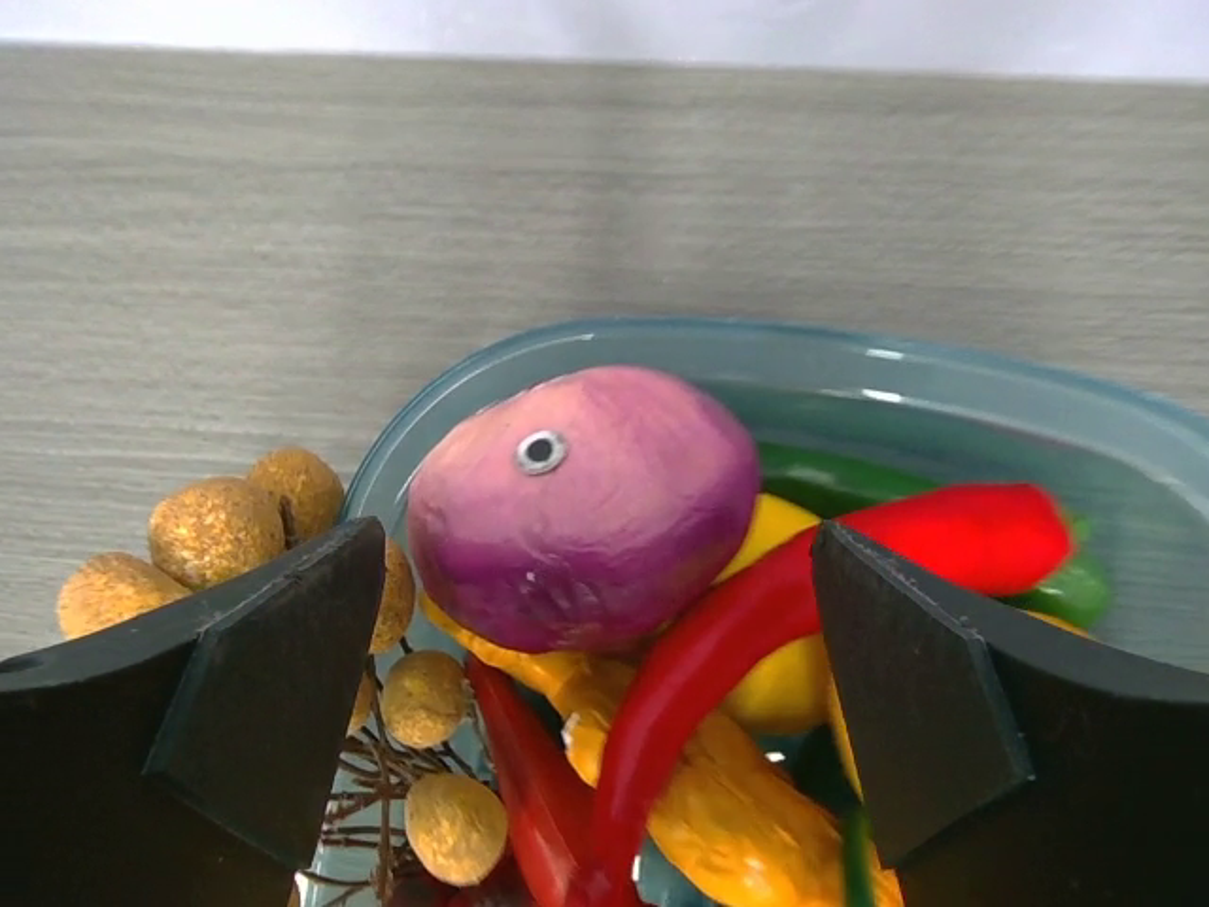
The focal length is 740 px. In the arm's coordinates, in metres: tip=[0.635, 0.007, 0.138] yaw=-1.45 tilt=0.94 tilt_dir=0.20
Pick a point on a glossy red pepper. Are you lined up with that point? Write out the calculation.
Glossy red pepper: pixel (992, 539)
Where the gripper would land, going straight down: (593, 542)
Gap right in the picture ≈ 0.093 m
Gap up in the picture ≈ -0.001 m
Picture right, in the arm's axes = (cos(yaw), sin(yaw)) = (cos(-1.45), sin(-1.45)) = (0.121, -0.993)
Picture up, in the arm's axes = (-sin(yaw), cos(yaw)) = (0.993, 0.121)
Move = gap right × picture right + gap up × picture up = 0.093 × (0.121, -0.993) + (-0.001) × (0.993, 0.121) = (0.010, -0.092) m
Goal = tip + move = (0.635, 0.007) + (0.010, -0.092) = (0.645, -0.085) m
Length of the move = √(0.010² + (-0.092)²) = 0.093 m
Lined up (within 0.02 m)? 0.093 ≥ 0.02, so no
